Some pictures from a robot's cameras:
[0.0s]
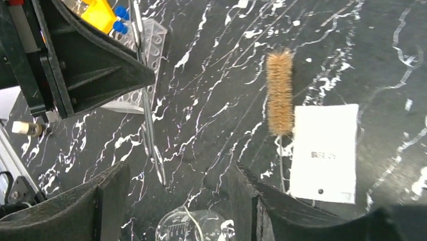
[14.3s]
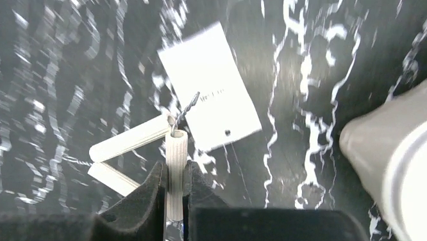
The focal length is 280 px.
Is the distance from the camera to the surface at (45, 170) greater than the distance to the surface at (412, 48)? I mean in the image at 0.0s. Yes.
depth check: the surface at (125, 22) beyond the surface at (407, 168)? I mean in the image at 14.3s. Yes.
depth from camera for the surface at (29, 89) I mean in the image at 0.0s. I'd estimate 17.2 centimeters.
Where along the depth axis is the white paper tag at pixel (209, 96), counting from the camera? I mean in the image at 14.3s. Approximately 24.7 centimeters.
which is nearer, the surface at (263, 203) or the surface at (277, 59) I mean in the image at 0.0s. Pretty sure it's the surface at (263, 203).
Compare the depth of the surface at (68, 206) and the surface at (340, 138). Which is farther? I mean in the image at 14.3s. I'd go with the surface at (68, 206).
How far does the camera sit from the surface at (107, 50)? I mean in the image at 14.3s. Depth: 25.1 centimeters.
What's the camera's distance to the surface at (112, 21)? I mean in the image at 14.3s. 24.8 centimeters, roughly.
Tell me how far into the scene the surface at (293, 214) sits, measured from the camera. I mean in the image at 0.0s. The depth is 7.5 centimeters.
